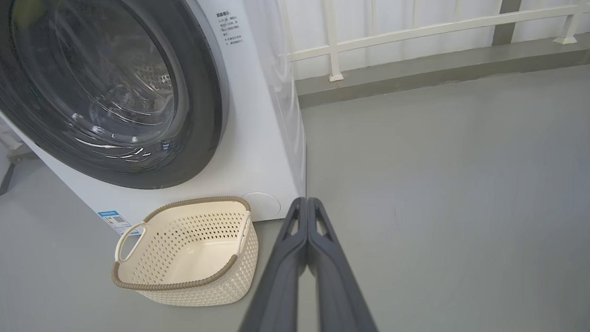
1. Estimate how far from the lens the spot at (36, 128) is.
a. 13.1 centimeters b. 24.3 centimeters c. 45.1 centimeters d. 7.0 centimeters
c
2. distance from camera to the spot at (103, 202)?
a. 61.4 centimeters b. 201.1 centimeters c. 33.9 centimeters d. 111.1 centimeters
a
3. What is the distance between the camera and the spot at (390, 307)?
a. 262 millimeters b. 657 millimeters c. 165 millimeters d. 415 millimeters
d
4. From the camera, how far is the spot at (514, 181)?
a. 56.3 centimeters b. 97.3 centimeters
a
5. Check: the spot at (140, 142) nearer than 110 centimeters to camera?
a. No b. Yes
b
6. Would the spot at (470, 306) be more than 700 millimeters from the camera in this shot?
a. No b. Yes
a
